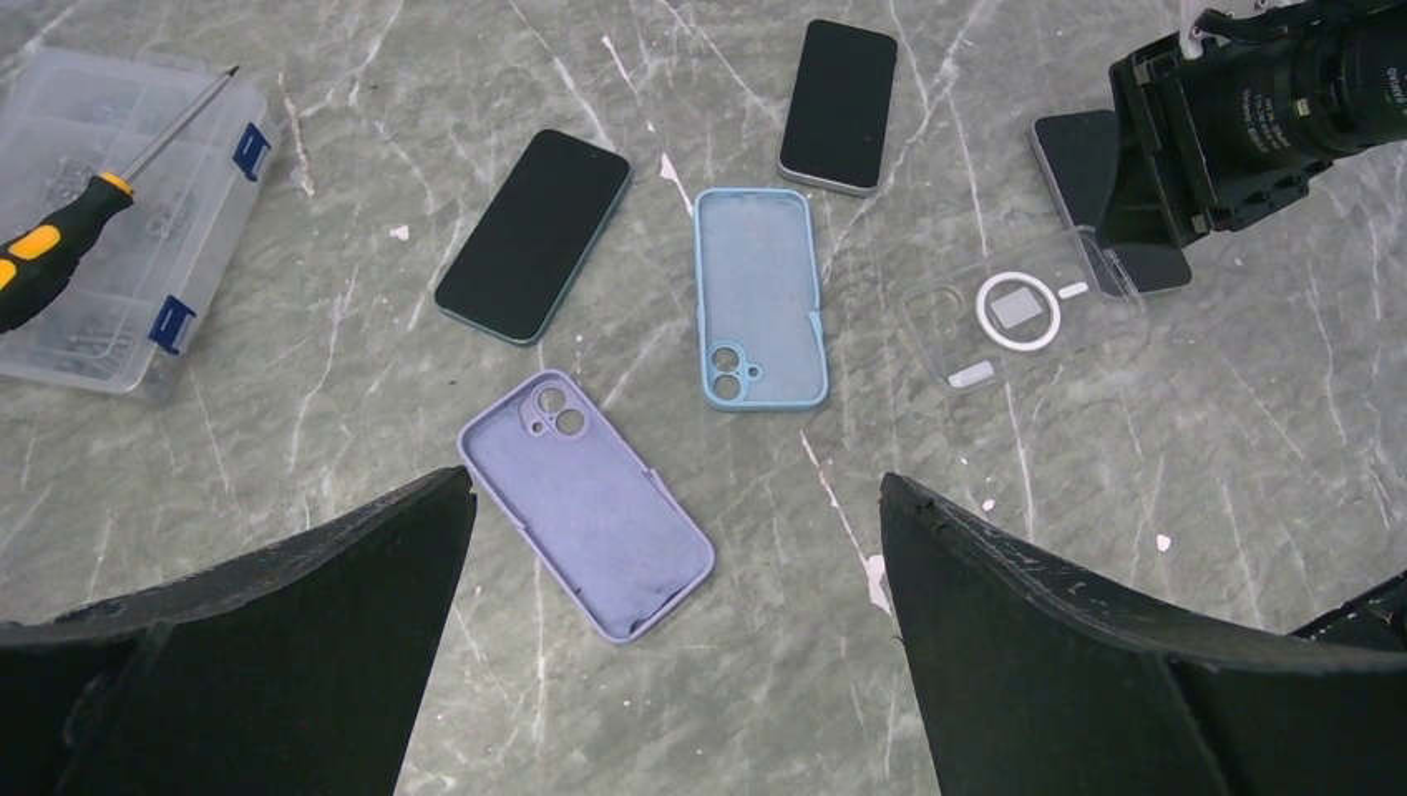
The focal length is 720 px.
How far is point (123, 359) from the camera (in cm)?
37.4
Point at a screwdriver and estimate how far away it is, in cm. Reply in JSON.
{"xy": [42, 256], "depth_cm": 36.0}
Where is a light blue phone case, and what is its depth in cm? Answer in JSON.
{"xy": [754, 244], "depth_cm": 46.5}
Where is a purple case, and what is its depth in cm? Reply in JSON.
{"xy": [623, 548], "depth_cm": 39.4}
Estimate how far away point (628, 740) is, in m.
0.366
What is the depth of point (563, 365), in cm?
43.2
